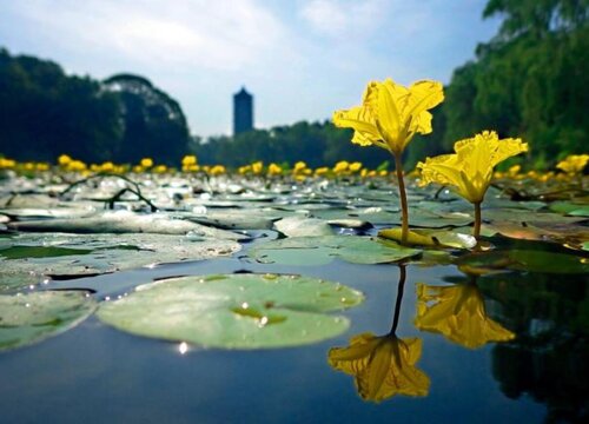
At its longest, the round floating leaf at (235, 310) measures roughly 6.3cm.
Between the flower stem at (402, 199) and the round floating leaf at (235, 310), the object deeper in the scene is the flower stem.
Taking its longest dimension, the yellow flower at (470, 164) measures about 3.8cm.
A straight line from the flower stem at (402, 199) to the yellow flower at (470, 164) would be 2.7cm long.
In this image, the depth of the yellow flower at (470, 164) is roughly 24.3cm.
